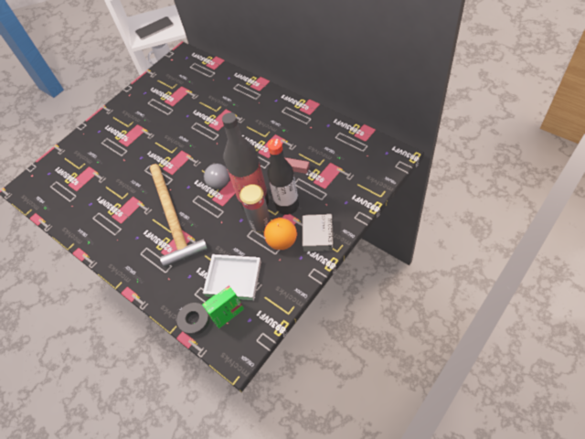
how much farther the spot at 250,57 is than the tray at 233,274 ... 372 millimetres.
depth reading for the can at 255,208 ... 1110 millimetres.
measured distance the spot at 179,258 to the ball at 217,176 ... 226 millimetres.
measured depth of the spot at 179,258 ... 1168 millimetres.
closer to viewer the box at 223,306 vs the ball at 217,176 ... The box.
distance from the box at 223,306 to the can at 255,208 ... 233 millimetres.
